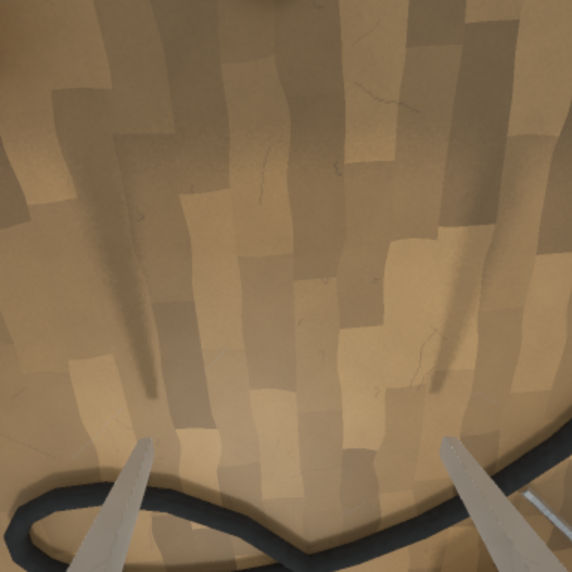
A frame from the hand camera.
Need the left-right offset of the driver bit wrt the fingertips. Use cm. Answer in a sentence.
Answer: Lining my fingers up with the driver bit takes a sideways move of 8.0 cm right.
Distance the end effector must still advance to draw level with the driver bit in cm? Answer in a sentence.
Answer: Along where the gripper points, the separation between its tips and the driver bit is 0.8 cm.
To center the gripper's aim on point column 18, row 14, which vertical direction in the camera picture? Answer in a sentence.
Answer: In the gripper's camera frame, the direction toward point column 18, row 14 is up.
